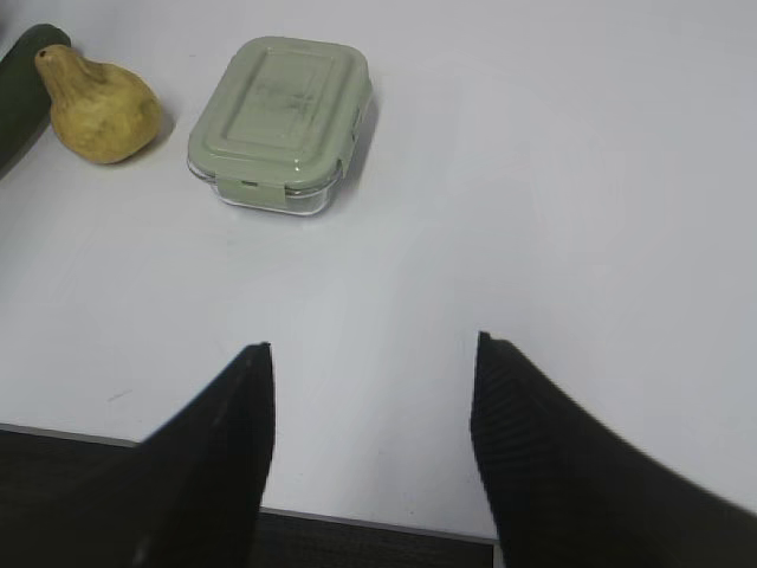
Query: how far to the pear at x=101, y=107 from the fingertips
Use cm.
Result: 36.8 centimeters.
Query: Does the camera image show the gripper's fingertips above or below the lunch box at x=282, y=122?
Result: Below.
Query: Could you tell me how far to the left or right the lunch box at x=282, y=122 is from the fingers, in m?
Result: Left 0.057 meters.
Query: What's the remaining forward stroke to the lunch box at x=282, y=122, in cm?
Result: 29.3 centimeters.
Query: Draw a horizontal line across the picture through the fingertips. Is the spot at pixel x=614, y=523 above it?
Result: No.
